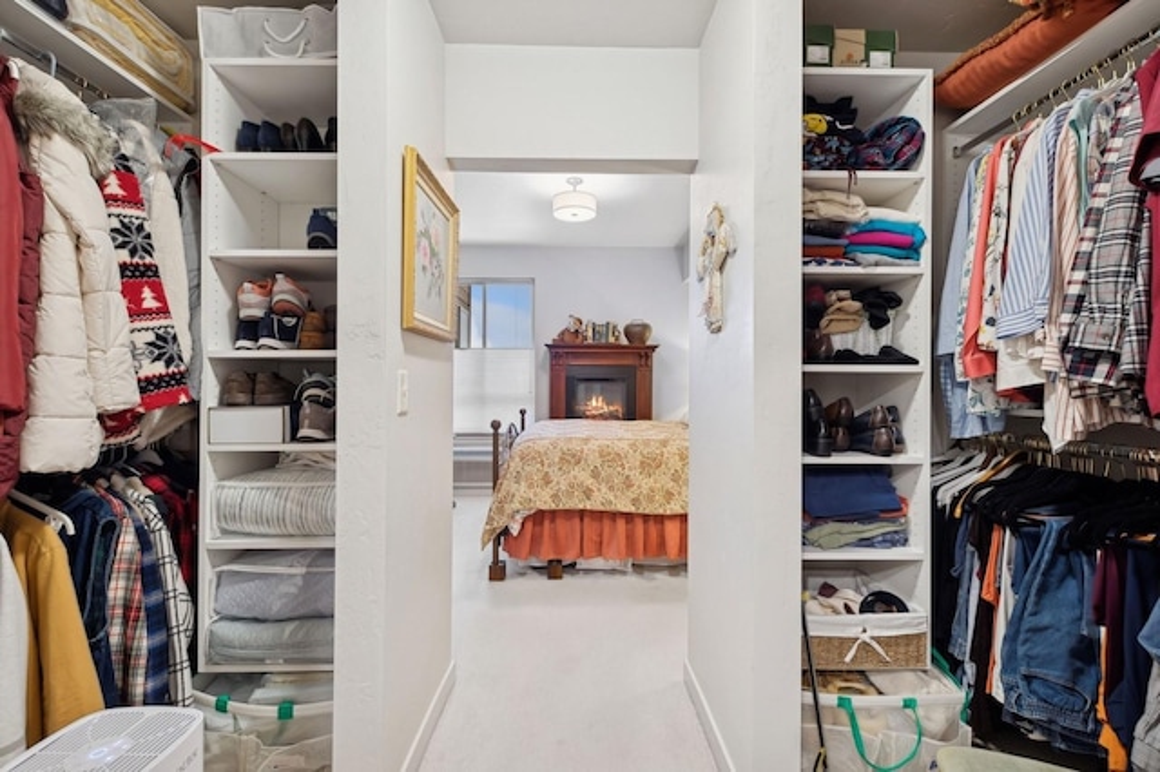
* **the woven basket on shelf at 869,642 depth:** 1.97 meters
* **further back: the pair of sneakers at 256,388 or the white puffy winter coat:** the pair of sneakers
* **the woven basket on shelf at 869,642 / the white closet shelving unit at 258,249 distance:** 2.21 meters
* **the white storage box on shelf at 249,424 camera depth:** 1.92 meters
* **measured depth of the white closet shelving unit at 258,249:** 2.11 meters
